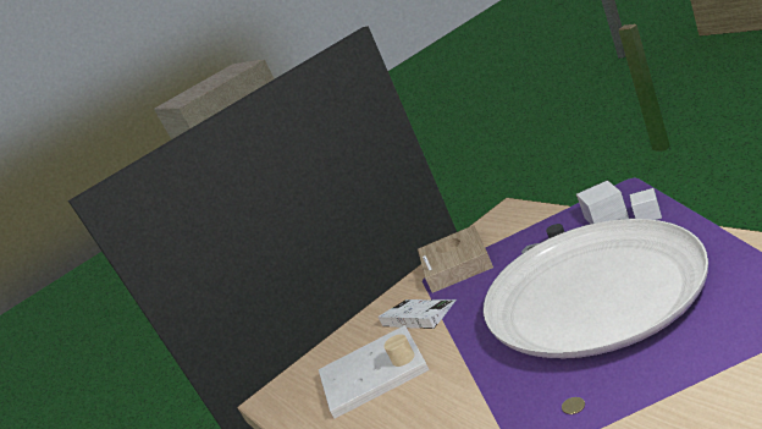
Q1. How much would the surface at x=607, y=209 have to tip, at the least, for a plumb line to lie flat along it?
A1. approx. 0 degrees

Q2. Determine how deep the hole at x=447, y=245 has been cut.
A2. approx. 14 mm

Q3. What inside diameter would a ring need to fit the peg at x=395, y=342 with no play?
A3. approx. 29 mm

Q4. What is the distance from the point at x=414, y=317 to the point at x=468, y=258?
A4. approx. 118 mm

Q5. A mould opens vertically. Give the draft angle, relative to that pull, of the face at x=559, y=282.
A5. approx. 90 degrees

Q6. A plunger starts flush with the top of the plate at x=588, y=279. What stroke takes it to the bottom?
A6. approx. 23 mm

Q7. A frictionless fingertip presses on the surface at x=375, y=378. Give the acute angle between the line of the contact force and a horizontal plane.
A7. approx. 89 degrees

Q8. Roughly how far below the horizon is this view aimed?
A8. approx. 22 degrees

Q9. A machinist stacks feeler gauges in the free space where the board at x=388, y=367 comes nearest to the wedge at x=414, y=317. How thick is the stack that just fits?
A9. approx. 9 mm

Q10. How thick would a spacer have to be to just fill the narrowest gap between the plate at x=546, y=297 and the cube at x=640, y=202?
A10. approx. 28 mm

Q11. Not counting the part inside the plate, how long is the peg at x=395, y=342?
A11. approx. 25 mm

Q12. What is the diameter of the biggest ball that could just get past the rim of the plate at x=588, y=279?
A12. approx. 246 mm

